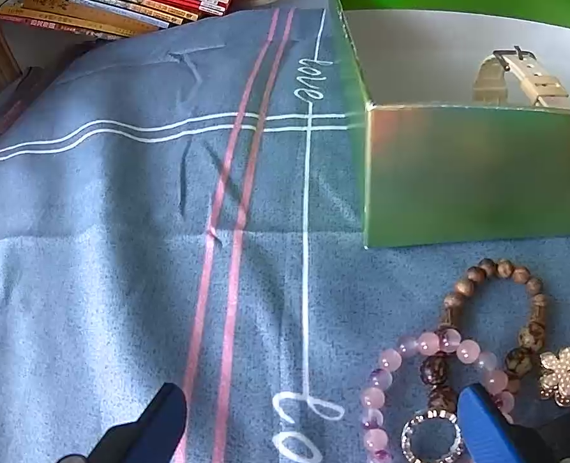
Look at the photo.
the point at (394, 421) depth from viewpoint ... 0.12m
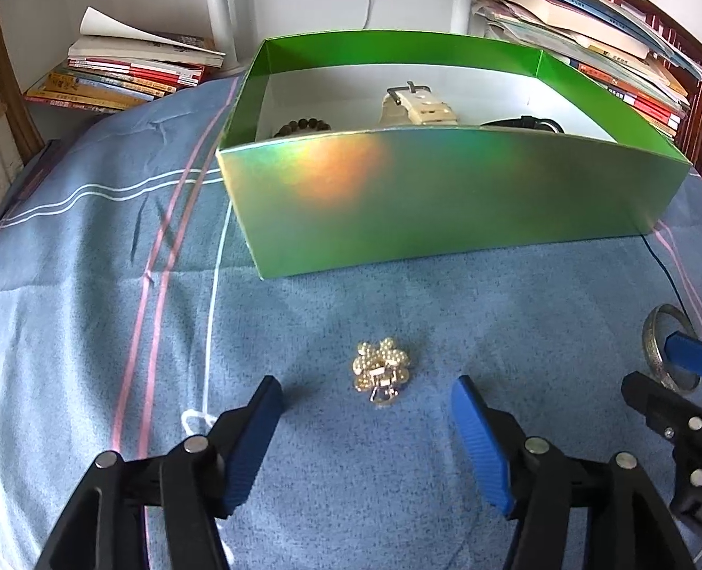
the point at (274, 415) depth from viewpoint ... 0.11m
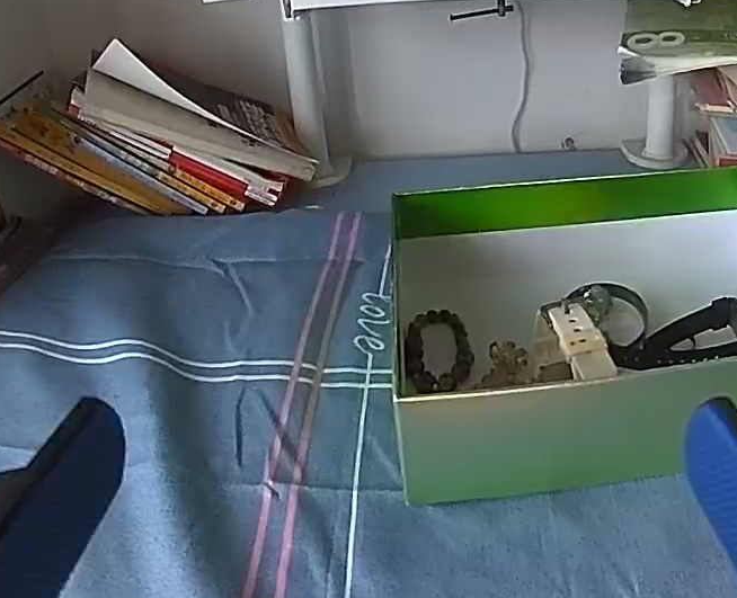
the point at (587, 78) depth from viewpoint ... 0.67m
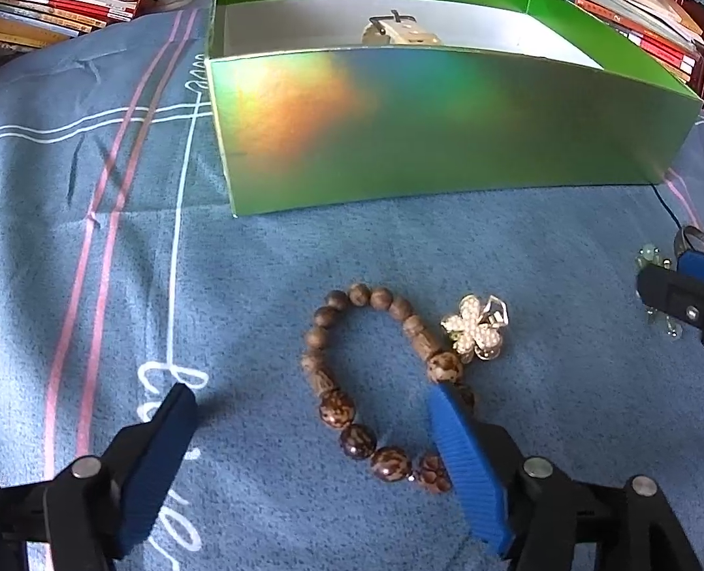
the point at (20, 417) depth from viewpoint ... 0.10m
